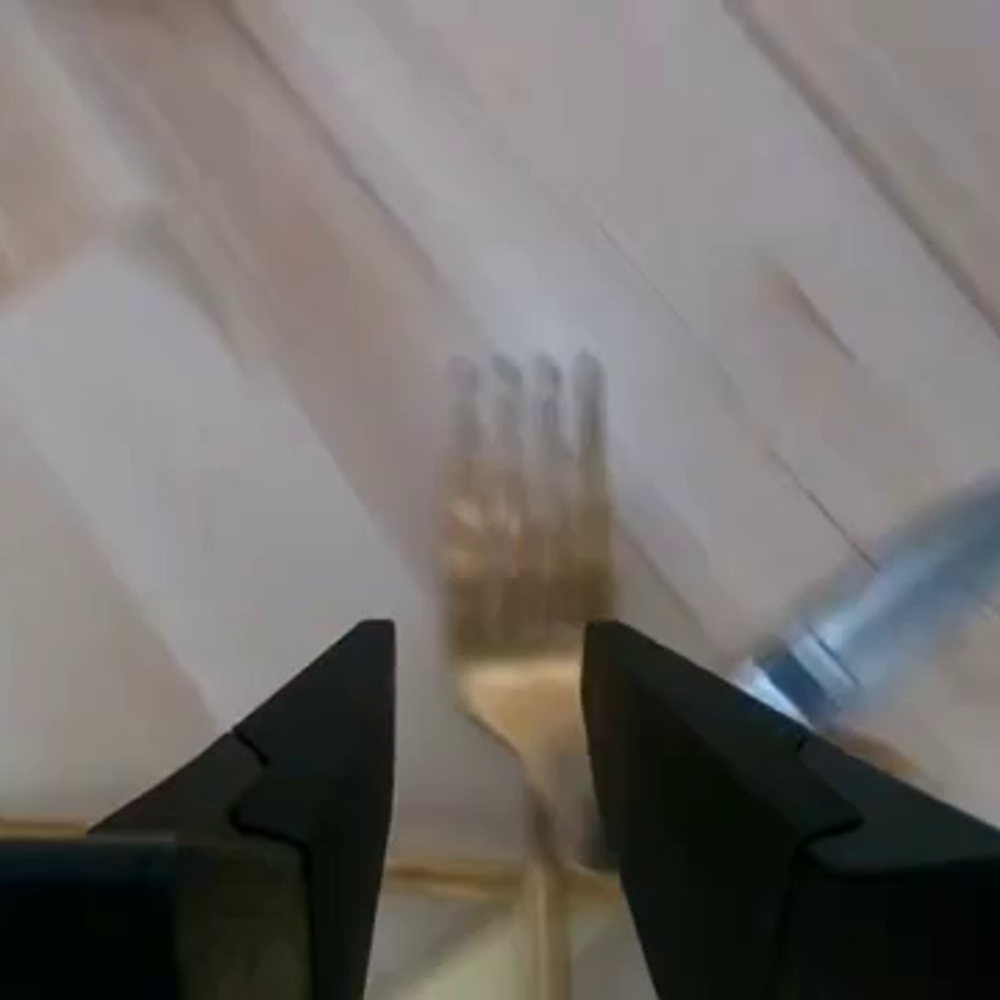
Using pixel coordinates with the origin at the top-left corner, does the slim gold-coloured metal fork at pixel [520, 543] have a larger x value than the silver knife blade at pixel [898, 590]? -> no
To look directly at the silver knife blade at pixel [898, 590], should a person facing the camera head-on turn left or right? -> left
